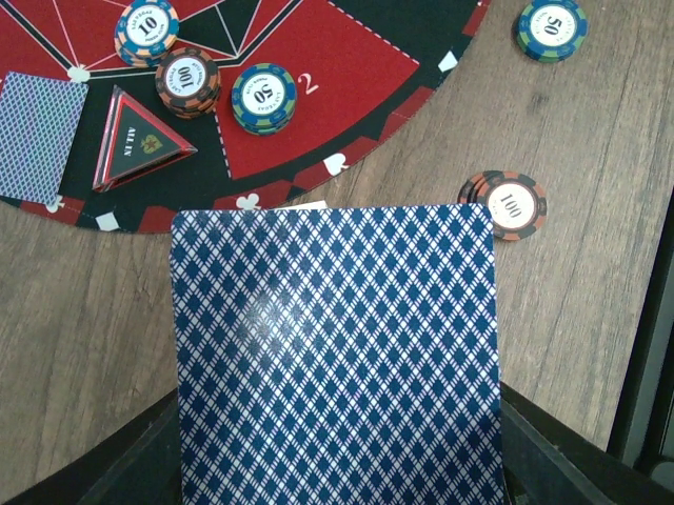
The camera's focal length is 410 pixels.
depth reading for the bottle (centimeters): Not in this picture.
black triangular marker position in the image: <138, 142>
